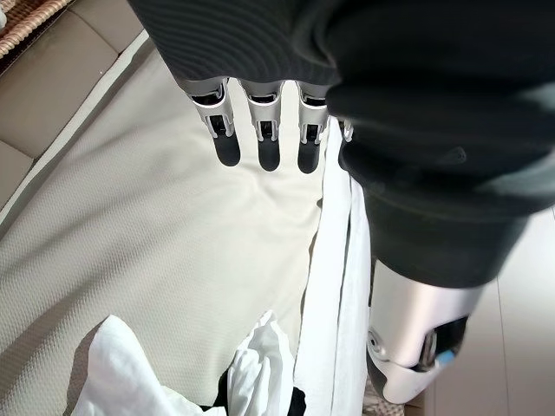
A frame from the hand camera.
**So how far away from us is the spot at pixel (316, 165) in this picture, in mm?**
about 171 millimetres

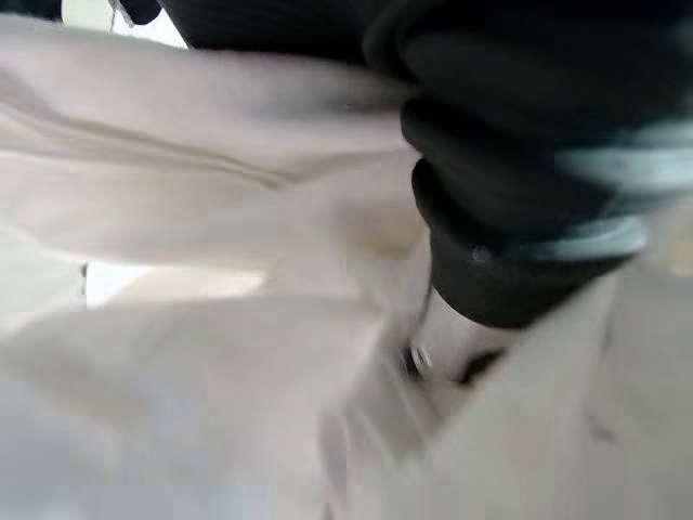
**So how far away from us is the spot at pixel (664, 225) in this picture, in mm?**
about 75 millimetres

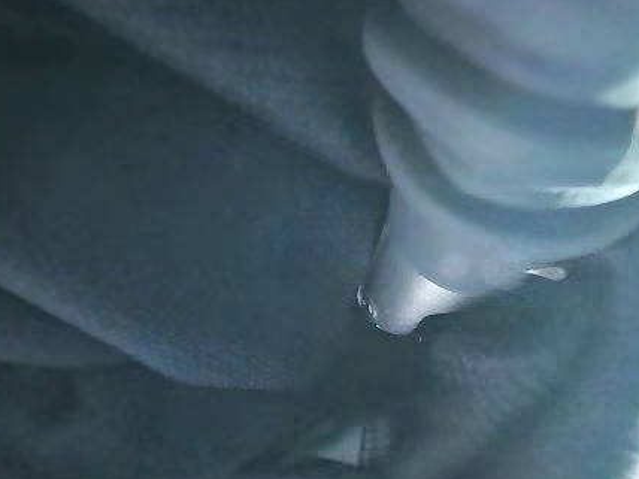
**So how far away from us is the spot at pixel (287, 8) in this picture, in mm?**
about 66 millimetres

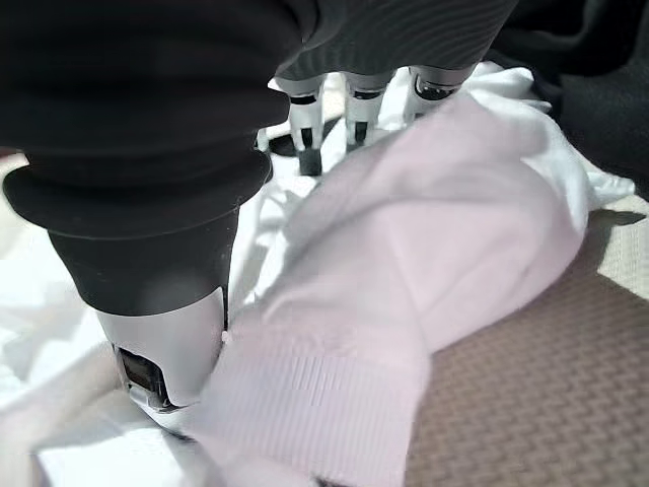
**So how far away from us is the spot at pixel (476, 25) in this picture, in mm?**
about 76 millimetres

